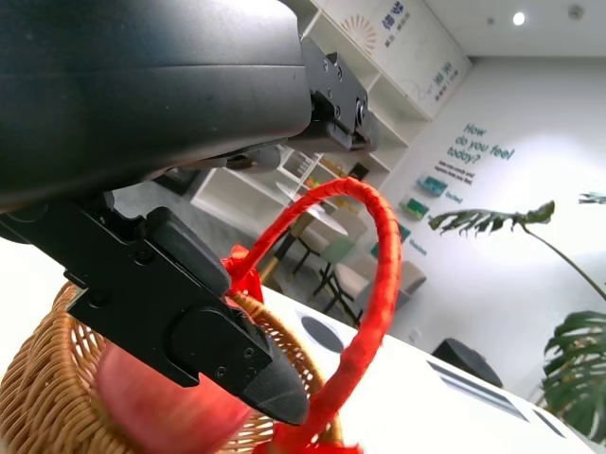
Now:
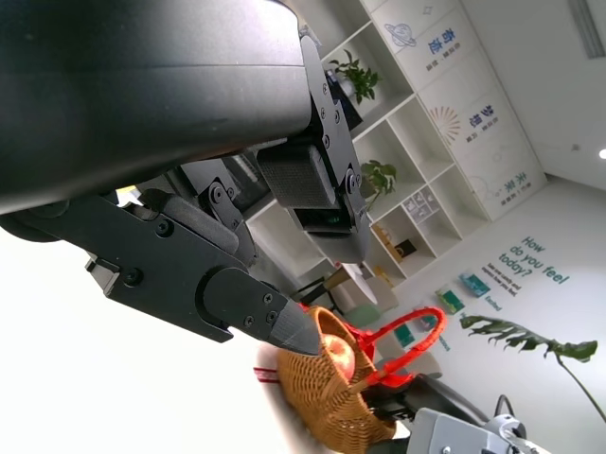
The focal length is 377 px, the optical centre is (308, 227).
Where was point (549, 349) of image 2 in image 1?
[514, 222]
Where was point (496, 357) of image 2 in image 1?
[470, 246]
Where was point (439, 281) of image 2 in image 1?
[399, 193]
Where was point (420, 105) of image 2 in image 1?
[329, 21]
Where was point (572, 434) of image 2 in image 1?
[550, 289]
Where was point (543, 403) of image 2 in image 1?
[519, 271]
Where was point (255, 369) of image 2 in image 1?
hidden
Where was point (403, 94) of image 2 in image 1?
[311, 13]
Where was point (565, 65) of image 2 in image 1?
out of view
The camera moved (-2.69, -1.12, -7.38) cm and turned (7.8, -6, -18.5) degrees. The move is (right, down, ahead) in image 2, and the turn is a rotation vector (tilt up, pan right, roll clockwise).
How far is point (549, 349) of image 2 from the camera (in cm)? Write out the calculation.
Same point in image 1: (514, 222)
Lens distortion: small
Corrected for the turn = (514, 222) rotated by (-7.8, 6, 18.5) degrees = (554, 353)
Parallax in x = 554 - 549 = 5 px, too small to triangulate
Depth by eye ≈ 181.8 cm
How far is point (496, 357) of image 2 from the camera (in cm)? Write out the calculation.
Same point in image 1: (470, 246)
Lens distortion: small
Corrected for the turn = (470, 246) rotated by (-7.8, 6, 18.5) degrees = (499, 361)
Parallax in y = 361 - 357 = 4 px, too small to triangulate
Depth by eye ≈ 280.8 cm
